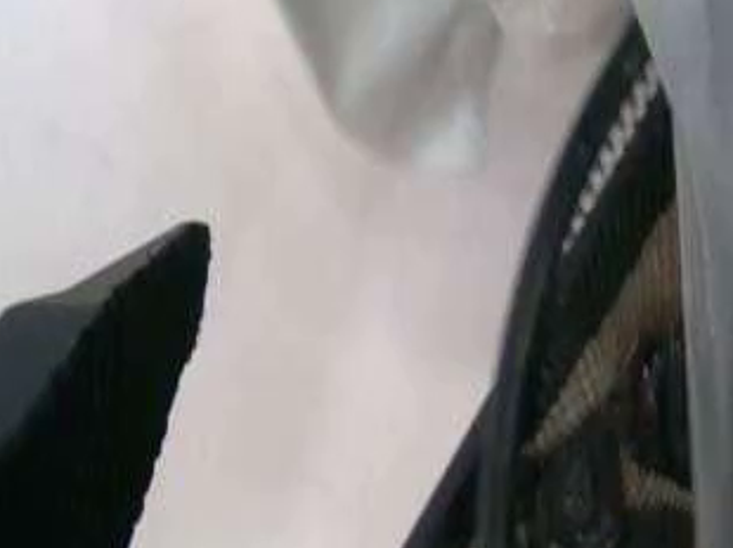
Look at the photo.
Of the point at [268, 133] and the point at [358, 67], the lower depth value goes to the point at [358, 67].
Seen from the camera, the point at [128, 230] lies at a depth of 28.6 centimeters.
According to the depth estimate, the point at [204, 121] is 28.1 centimeters from the camera.
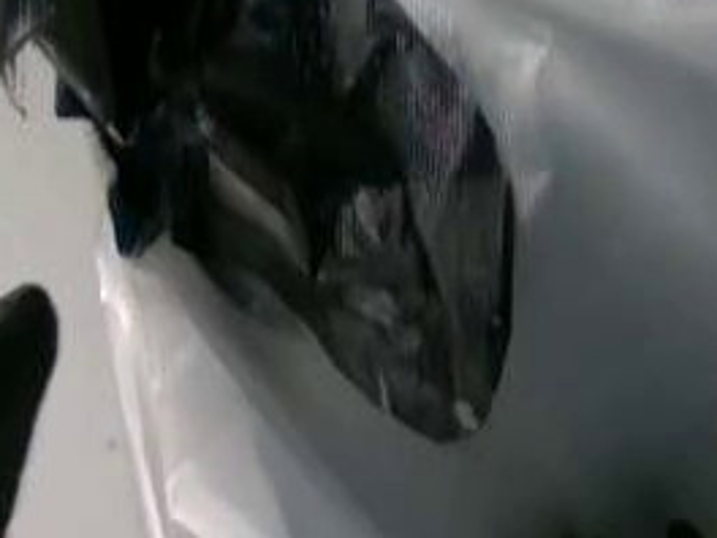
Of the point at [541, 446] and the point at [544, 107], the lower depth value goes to the point at [544, 107].
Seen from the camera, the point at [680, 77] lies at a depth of 13.5 centimeters.
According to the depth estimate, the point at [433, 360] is 13.9 centimeters from the camera.
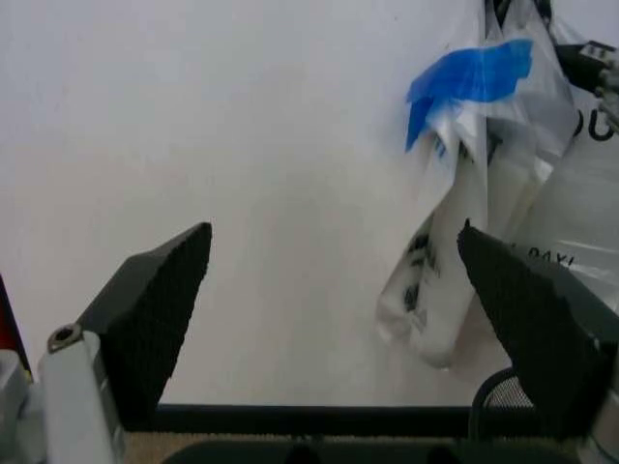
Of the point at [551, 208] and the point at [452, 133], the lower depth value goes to the point at [452, 133].
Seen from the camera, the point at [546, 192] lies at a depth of 42.7 centimeters.
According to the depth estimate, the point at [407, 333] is 50.1 centimeters from the camera.
